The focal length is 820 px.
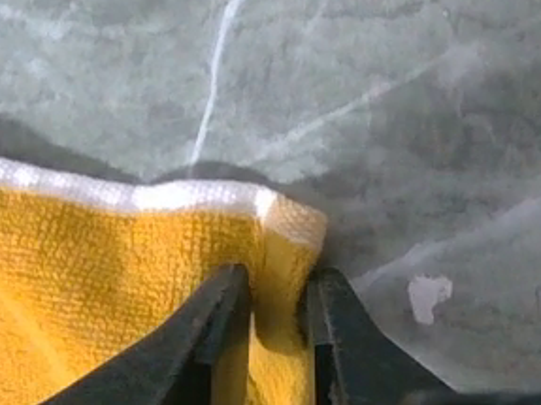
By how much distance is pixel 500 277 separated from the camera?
5.51 inches

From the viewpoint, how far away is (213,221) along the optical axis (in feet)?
0.514

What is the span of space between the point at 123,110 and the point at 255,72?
0.096 ft

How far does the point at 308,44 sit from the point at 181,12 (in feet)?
0.083

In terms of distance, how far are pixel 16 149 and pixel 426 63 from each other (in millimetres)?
89

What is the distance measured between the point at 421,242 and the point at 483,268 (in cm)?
1.2

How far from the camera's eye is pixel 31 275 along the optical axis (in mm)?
174

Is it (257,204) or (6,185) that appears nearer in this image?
(257,204)

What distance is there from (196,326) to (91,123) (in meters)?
0.069

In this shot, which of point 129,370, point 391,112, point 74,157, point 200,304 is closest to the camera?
point 129,370

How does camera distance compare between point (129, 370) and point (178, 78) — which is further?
point (178, 78)

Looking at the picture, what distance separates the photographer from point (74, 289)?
0.560 ft

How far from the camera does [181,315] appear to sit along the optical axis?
11.4cm

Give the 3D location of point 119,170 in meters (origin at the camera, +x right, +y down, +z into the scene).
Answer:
(-0.030, -0.006, 0.165)

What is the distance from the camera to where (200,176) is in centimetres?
15.8

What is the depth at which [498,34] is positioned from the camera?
0.429ft

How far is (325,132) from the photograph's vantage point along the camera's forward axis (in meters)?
0.146

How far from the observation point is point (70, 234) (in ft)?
0.555

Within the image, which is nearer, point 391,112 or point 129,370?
point 129,370

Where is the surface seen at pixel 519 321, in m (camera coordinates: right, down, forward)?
(0.043, 0.021, 0.141)

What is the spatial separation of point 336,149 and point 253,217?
0.81 inches

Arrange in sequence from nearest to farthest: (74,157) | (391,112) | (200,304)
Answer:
(200,304)
(391,112)
(74,157)

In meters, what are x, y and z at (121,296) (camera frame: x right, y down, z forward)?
(-0.030, 0.019, 0.168)
